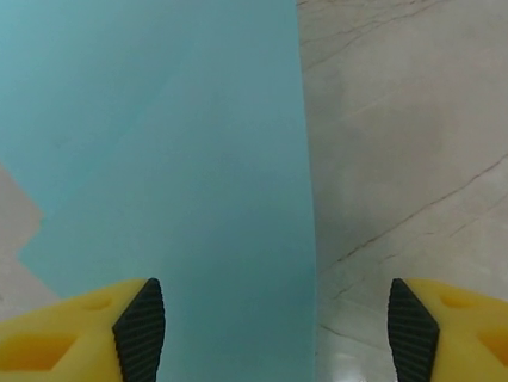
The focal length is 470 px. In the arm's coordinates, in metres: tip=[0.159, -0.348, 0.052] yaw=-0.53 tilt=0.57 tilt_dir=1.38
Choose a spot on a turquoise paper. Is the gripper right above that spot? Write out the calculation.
Turquoise paper: pixel (104, 23)
Spot straight below the gripper: (302, 263)
Offset right in the picture ≈ -0.060 m
Offset up in the picture ≈ 0.071 m
Picture right, in the arm's axes = (cos(yaw), sin(yaw)) = (cos(-0.53), sin(-0.53)) = (0.863, -0.506)
Picture up, in the arm's axes = (-sin(yaw), cos(yaw)) = (0.506, 0.863)
Move = offset right * picture right + offset up * picture up = -0.060 * (0.863, -0.506) + 0.071 * (0.506, 0.863) = (-0.016, 0.092) m
New position = tip + move = (0.159, -0.348) + (-0.016, 0.092) = (0.143, -0.256) m
Length of the move = sqrt((-0.016)^2 + 0.092^2) = 0.093 m
Lined up (within 0.02 m)? 0.093 >= 0.02, so no
